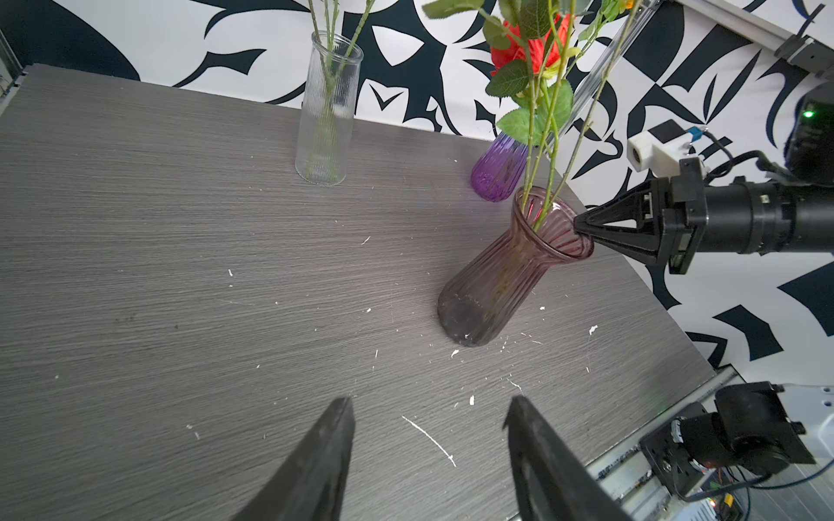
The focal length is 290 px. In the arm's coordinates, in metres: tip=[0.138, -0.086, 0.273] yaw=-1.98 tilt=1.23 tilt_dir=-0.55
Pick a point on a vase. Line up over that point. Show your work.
Vase: at (511, 281)
Going straight down, the gripper lands at: (326, 495)
Error right in the picture ≈ 0.162 m
Error up in the picture ≈ 0.185 m
Picture right, in the arm's axes = (cos(yaw), sin(yaw)) = (cos(-1.98), sin(-1.98)) = (-0.398, -0.917)
Picture up, in the arm's axes = (-sin(yaw), cos(yaw)) = (0.917, -0.398)
Move = error right · picture right + error up · picture up = 0.162 · (-0.398, -0.917) + 0.185 · (0.917, -0.398) = (0.105, -0.222) m
Goal = tip + move = (0.138, -0.086) + (0.105, -0.222) = (0.243, -0.308) m
Length of the move = √(0.105² + (-0.222)²) = 0.246 m
Lined up before moving (within 0.02 m)? 0.246 ≥ 0.02, so no
